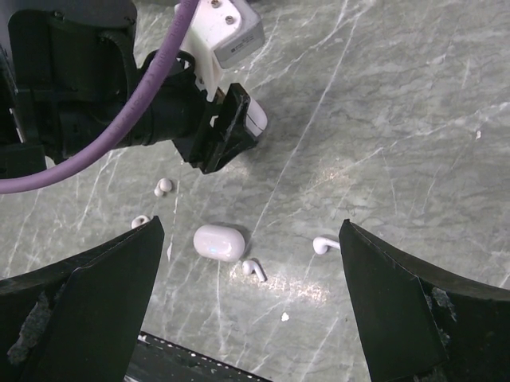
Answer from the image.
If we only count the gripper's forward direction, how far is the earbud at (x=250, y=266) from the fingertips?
8.0 centimetres

